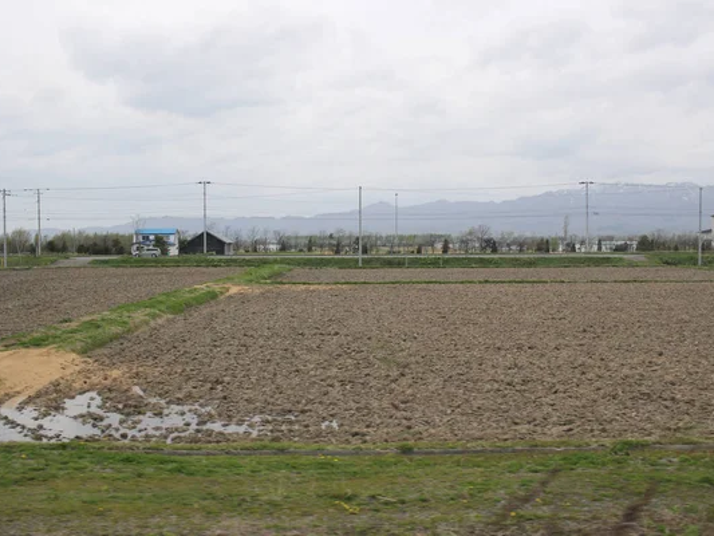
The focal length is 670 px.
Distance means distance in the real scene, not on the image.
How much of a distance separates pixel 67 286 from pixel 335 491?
31506mm

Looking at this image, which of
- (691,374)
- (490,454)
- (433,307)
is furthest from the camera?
(433,307)

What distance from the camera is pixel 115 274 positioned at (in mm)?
45175

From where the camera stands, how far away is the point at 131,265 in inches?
2215

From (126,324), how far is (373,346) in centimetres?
752

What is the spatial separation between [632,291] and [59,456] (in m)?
28.1

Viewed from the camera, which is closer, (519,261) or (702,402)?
(702,402)

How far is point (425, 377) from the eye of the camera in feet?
40.9

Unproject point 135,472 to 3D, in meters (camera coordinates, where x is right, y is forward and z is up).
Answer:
(-2.31, 7.05, -2.13)

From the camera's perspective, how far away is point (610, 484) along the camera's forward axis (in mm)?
6421

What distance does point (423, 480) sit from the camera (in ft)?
21.9

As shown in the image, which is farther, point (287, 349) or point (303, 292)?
point (303, 292)

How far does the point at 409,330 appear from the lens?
18587mm

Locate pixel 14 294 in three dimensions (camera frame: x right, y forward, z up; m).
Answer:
(-15.23, 30.03, -1.16)

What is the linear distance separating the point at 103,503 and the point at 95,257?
6727cm

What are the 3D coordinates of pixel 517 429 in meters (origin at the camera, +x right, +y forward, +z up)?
(2.14, 8.96, -2.15)

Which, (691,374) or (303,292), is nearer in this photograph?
(691,374)

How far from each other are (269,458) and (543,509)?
10.7ft

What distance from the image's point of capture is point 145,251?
2957 inches

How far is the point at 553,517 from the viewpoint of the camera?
5.60 m

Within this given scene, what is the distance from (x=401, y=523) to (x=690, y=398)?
693 cm

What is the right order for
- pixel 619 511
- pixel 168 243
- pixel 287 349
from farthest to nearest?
1. pixel 168 243
2. pixel 287 349
3. pixel 619 511

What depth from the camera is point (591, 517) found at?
18.3 feet
